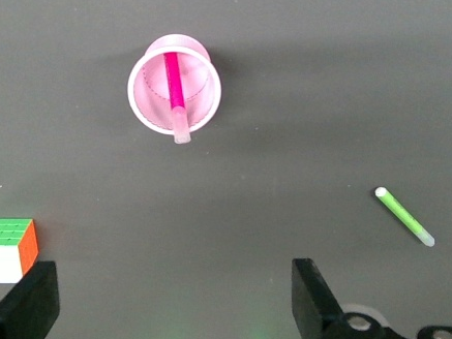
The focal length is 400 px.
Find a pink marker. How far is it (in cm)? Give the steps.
Position in the image: (179, 114)
Endpoints: (169, 53), (183, 143)
Span in pixels = √((183 - 169)² + (143 - 53)²) = 91 px
True span ≈ 8.8 cm
Depth = focal length · true span / span in pixels = 400 · 8.8 / 91 = 38.7 cm
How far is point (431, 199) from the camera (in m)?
0.568
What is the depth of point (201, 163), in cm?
53.1
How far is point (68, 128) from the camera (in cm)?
50.4
